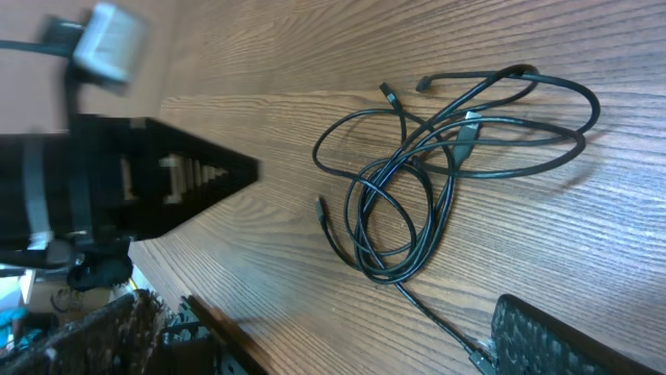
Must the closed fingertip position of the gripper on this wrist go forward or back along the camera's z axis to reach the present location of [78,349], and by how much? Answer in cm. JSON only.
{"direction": "back", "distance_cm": 3.1}

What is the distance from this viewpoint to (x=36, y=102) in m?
0.715

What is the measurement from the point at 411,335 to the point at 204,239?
1.383ft

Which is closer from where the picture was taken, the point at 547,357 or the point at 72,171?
the point at 547,357

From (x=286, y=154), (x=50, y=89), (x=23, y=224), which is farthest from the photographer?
(x=50, y=89)

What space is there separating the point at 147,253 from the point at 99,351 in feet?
2.700

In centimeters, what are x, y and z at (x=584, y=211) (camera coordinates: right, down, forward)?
(17.4, 1.8, 22.8)

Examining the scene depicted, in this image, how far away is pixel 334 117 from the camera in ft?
1.357

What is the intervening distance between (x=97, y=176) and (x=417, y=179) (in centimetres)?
25.2

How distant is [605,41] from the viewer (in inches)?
9.24

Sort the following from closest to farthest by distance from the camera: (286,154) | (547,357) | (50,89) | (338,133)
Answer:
(547,357), (338,133), (286,154), (50,89)

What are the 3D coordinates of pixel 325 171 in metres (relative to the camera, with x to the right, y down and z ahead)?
(-0.006, -0.017, 0.409)

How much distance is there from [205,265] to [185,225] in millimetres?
119

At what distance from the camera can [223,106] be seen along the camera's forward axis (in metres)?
0.625

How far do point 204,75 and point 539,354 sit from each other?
756mm

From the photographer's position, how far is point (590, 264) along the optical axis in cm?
22.2

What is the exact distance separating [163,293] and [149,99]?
50.3cm

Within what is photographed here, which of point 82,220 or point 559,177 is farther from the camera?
point 559,177

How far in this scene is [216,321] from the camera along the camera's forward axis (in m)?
0.527

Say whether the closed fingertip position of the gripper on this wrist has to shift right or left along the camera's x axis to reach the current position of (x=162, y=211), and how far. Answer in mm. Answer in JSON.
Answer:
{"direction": "left", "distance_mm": 94}

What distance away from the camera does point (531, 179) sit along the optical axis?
0.254m

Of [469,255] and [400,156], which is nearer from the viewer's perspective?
[469,255]

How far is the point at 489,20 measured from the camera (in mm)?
295

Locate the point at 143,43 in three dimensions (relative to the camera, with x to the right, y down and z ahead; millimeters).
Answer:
(-110, -84, 197)

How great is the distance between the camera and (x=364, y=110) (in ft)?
1.234

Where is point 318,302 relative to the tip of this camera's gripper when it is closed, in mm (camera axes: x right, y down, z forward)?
(-12, 99, 291)

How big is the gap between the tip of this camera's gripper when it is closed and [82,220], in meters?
0.149
